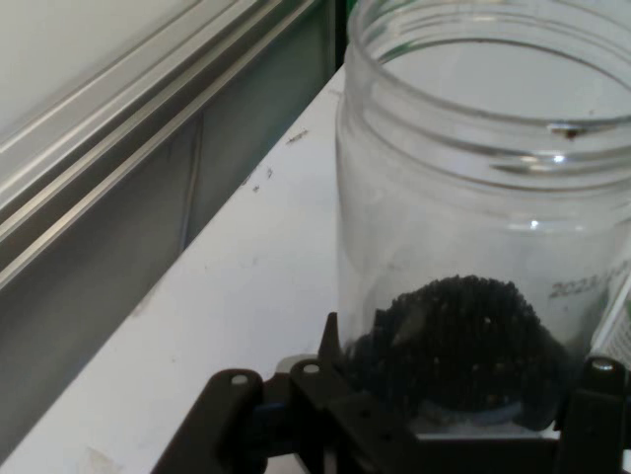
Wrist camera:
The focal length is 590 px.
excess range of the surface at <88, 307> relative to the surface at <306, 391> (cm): 44
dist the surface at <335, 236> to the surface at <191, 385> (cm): 11
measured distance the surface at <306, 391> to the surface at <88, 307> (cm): 49
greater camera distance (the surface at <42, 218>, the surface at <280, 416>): surface at <42, 218>
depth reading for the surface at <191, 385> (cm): 26
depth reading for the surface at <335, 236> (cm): 32
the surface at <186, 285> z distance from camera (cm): 30
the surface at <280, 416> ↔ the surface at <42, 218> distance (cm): 32
